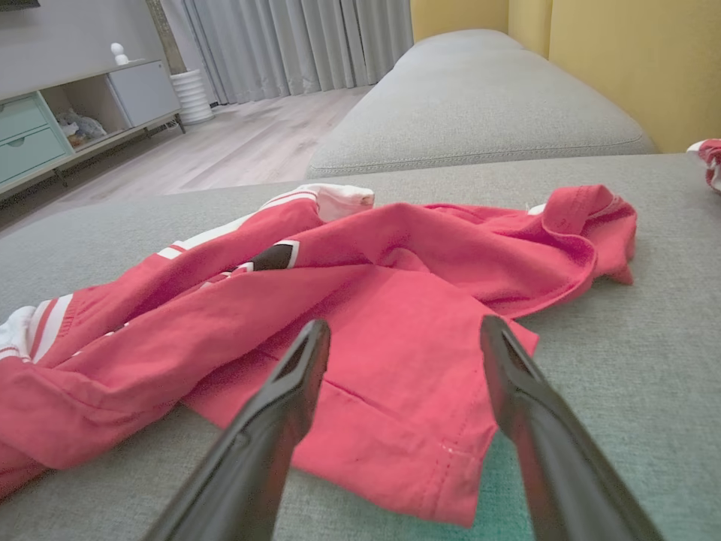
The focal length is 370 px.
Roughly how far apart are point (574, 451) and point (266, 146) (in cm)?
232.4

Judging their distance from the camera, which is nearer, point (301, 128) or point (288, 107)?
point (301, 128)

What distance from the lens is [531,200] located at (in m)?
0.272

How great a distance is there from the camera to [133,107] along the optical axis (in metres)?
2.491

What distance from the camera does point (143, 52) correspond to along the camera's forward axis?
2.999 meters

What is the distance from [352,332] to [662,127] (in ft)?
2.035

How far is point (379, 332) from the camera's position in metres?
0.159

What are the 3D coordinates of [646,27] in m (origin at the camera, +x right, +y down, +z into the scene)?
(0.463, -0.398, 0.571)

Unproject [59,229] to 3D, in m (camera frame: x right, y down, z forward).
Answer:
(-0.338, -0.045, 0.449)

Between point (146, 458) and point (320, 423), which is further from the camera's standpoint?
point (146, 458)

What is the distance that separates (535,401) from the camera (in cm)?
7.1

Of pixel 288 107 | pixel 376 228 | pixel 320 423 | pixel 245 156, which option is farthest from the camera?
pixel 288 107

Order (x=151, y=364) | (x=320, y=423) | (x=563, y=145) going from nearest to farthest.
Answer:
1. (x=320, y=423)
2. (x=151, y=364)
3. (x=563, y=145)

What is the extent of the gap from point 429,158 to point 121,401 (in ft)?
1.630

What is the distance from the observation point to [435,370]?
13.7cm

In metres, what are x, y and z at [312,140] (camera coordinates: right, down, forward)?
(-0.255, -0.705, 2.126)

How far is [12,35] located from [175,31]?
1299 mm

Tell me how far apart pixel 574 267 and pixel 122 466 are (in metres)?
0.225

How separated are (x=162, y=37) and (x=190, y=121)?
22.96 inches

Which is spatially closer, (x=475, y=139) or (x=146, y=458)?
(x=146, y=458)

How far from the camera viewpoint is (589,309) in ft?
0.565

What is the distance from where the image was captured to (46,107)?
1982 millimetres

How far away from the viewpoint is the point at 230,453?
0.221ft
